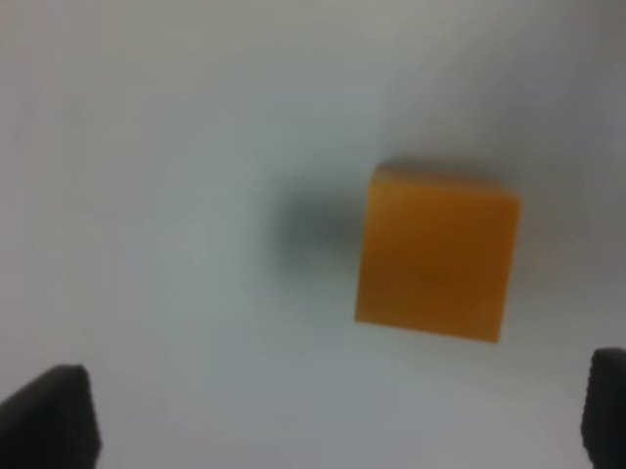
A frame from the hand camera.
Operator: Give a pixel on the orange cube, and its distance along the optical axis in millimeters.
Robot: (434, 256), 160 millimetres
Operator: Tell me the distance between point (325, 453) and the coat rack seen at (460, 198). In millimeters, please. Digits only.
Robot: not in this picture
